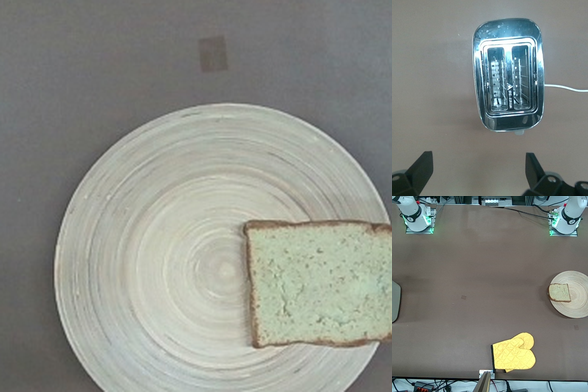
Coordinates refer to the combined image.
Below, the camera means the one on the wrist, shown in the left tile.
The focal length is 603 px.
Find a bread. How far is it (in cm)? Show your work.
Pixel: (329, 284)
Edge pixels: (329, 220), (331, 346)
Apparent size = sqrt((331 - 329)^2 + (346 - 220)^2) = 126 px
Real size ≈ 11.0 cm
Distance from the camera = focal length * real size / apparent size = 603 * 11.0 / 126 = 52.6 cm
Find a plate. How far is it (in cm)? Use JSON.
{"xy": [144, 281], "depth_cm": 55.7}
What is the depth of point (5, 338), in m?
0.582
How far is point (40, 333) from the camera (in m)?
0.582
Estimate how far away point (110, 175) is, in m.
0.524
